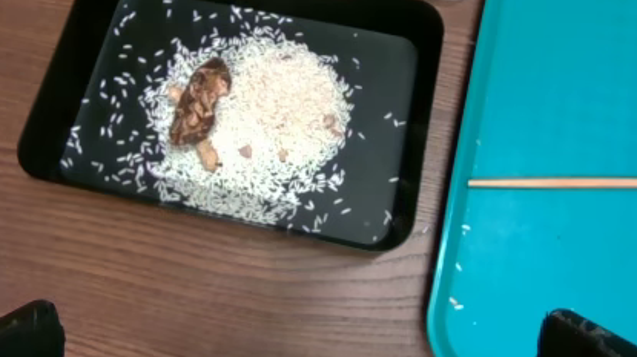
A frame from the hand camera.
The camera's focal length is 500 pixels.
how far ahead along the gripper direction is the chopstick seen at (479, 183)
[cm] 24cm
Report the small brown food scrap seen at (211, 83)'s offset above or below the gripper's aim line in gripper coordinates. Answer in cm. 4cm down
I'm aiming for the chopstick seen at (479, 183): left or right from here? right
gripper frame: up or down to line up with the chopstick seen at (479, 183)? down
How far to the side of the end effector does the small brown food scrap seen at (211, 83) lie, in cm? 7cm left
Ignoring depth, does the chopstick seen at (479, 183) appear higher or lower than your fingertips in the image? higher
